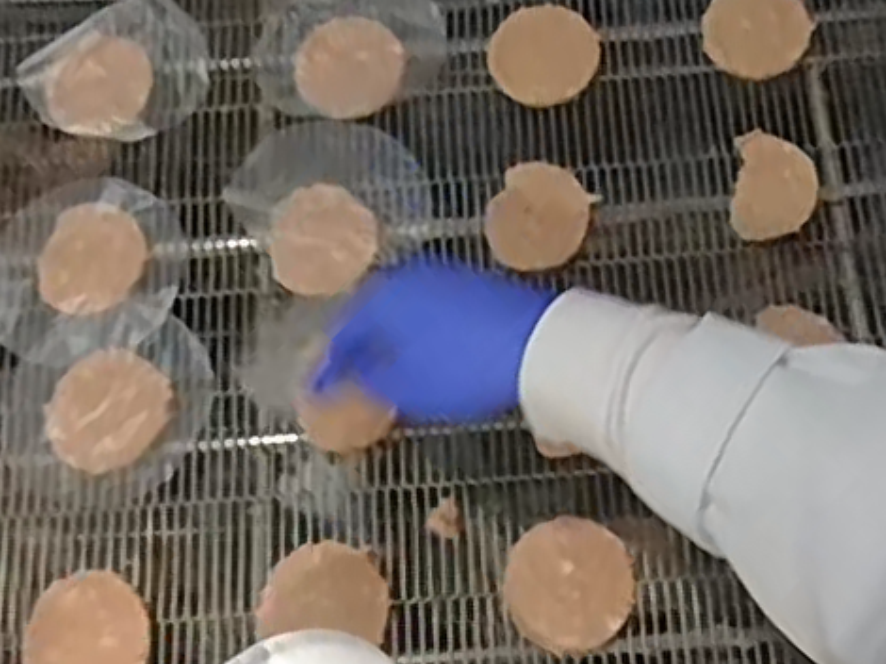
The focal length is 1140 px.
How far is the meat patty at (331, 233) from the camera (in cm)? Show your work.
Edge pixels: (266, 240), (382, 240)
True size: about 7.0 cm
Size in pixels = 382 - 266 = 116 px
Distance = focal length * true size / size in pixels = 1140 * 7.0 / 116 = 68.8 cm
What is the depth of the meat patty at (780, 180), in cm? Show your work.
Edge pixels: (762, 130), (762, 244)
True size: about 6.8 cm
Size in pixels = 244 - 130 = 114 px
Distance = focal length * true size / size in pixels = 1140 * 6.8 / 114 = 68.0 cm
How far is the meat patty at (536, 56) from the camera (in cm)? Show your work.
Edge pixels: (486, 56), (602, 56)
True size: about 7.3 cm
Size in pixels = 602 - 486 = 116 px
Distance = focal length * true size / size in pixels = 1140 * 7.3 / 116 = 71.7 cm
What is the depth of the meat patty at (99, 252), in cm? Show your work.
Edge pixels: (36, 257), (150, 257)
True size: about 6.8 cm
Size in pixels = 150 - 36 = 114 px
Distance = focal length * true size / size in pixels = 1140 * 6.8 / 114 = 68.0 cm
